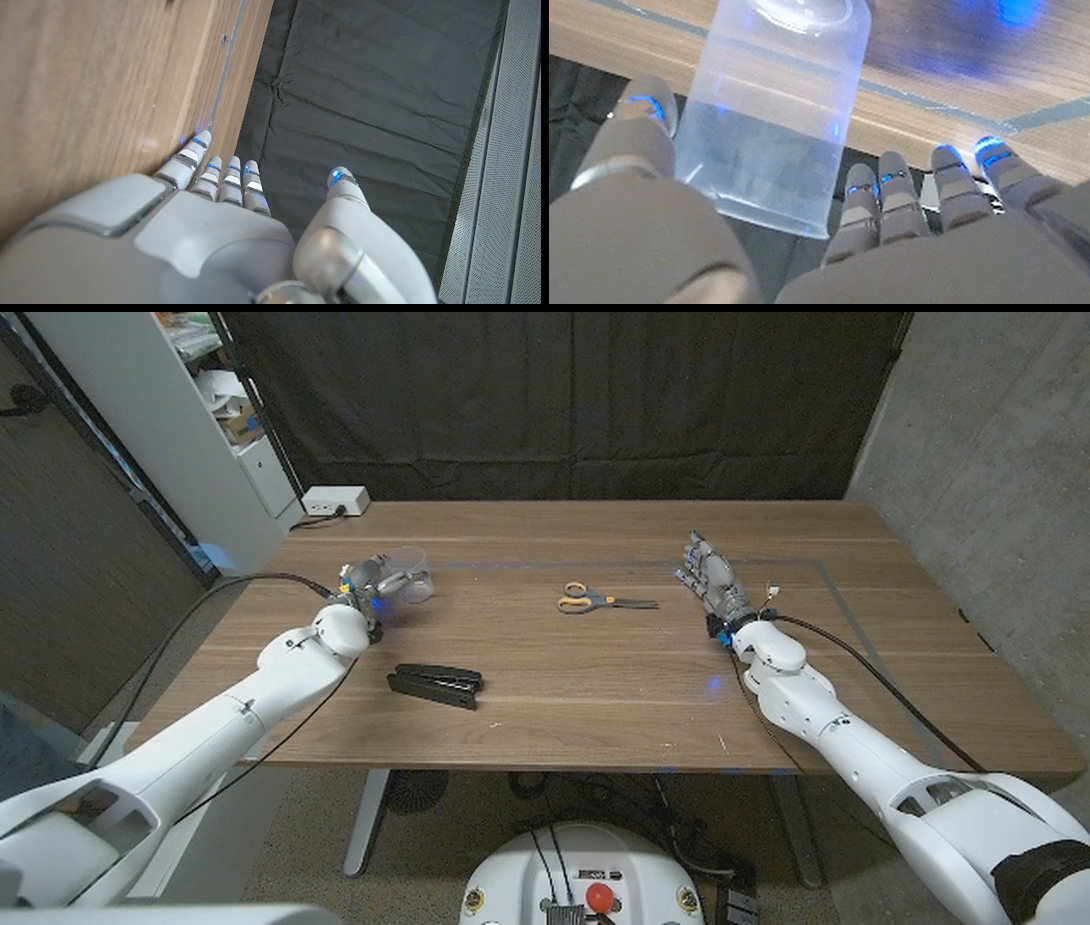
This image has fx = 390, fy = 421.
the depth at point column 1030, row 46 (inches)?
6.8 inches
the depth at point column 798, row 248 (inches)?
23.4 inches
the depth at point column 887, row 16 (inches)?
7.4 inches
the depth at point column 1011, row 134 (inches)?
11.9 inches
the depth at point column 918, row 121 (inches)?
13.9 inches
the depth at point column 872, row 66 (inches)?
10.1 inches
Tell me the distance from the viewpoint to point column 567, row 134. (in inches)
22.3 inches
